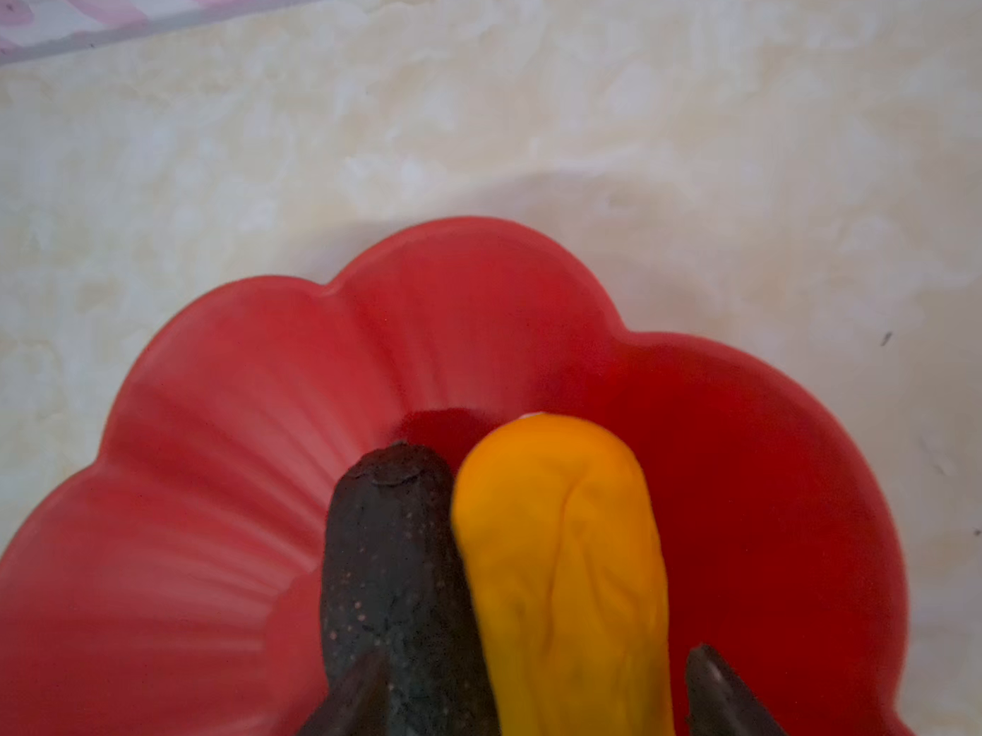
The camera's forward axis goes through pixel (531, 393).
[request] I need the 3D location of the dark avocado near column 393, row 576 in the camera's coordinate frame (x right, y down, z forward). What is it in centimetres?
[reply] [-3.5, 4.0, 11.8]
